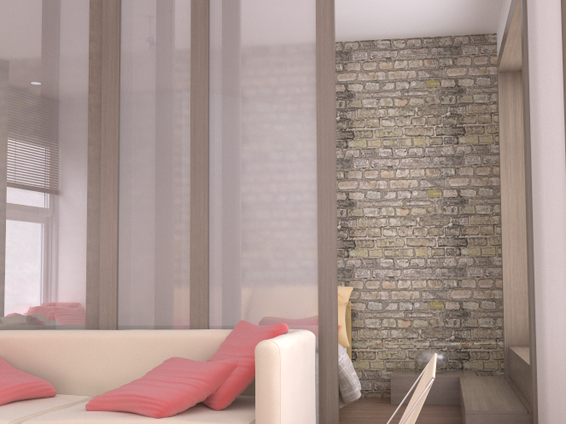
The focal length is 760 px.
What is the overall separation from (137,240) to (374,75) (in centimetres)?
342

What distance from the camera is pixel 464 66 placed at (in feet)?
22.2

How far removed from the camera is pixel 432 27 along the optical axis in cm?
662

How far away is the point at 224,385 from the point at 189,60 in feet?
6.30

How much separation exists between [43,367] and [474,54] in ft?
15.1

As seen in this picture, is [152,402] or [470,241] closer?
[152,402]

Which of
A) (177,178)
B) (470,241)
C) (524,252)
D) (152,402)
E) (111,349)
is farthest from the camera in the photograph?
(470,241)

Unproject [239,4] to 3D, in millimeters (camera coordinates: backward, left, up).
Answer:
(-4239, 235, 1138)

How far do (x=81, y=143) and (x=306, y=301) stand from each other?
63.2 inches

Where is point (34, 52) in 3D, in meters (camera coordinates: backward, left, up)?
(-4.57, 1.44, 0.92)

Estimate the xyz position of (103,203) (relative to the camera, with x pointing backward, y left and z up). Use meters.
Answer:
(-4.32, 1.00, 0.05)

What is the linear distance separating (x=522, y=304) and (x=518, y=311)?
0.21ft

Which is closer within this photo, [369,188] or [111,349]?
[111,349]

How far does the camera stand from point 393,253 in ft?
22.1

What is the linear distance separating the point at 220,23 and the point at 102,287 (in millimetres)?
1602

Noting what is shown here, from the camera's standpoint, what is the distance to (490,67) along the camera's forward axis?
671 cm

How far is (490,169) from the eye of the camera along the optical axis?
261 inches

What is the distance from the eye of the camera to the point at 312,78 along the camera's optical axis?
13.5ft

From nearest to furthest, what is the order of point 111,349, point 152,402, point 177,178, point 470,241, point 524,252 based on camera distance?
point 152,402
point 111,349
point 177,178
point 524,252
point 470,241

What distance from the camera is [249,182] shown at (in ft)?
13.5

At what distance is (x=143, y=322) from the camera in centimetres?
422

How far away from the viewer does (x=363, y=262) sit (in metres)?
6.77

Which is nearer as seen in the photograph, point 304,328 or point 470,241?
point 304,328
